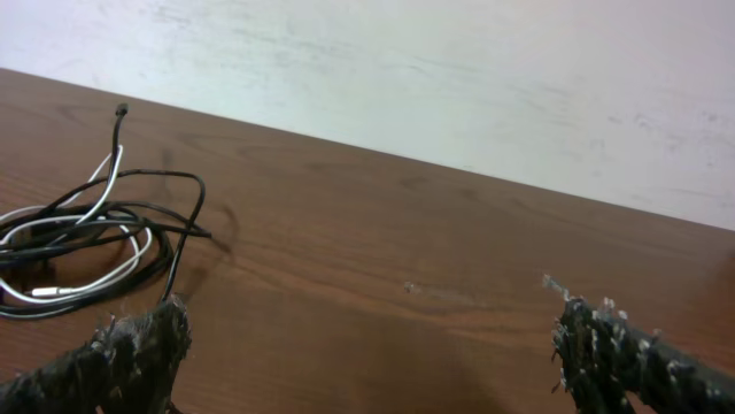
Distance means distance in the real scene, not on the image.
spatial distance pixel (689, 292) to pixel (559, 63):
0.330m.
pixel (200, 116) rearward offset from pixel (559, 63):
0.100m.
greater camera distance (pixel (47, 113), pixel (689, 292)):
Pixel (47, 113).
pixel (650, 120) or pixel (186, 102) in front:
Pixel (650, 120).
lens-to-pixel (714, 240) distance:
0.556m.
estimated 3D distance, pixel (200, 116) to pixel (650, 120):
0.695m.
